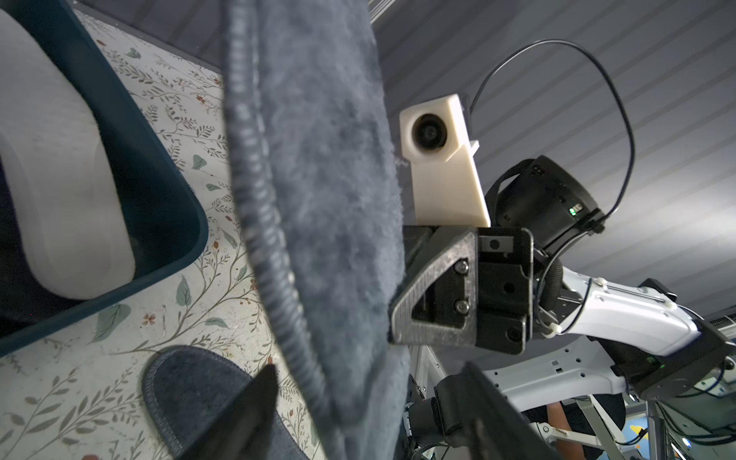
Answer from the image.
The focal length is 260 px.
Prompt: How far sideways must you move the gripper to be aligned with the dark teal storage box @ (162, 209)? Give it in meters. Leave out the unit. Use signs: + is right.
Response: -0.191

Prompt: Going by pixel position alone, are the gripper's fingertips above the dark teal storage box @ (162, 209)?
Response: no

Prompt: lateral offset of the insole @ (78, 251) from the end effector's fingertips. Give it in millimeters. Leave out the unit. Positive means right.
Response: -200

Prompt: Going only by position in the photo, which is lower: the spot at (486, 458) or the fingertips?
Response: the spot at (486, 458)

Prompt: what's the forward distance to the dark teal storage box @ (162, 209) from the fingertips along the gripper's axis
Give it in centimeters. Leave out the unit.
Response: 15.9

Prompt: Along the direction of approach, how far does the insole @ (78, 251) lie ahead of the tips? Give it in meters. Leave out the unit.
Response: 0.090

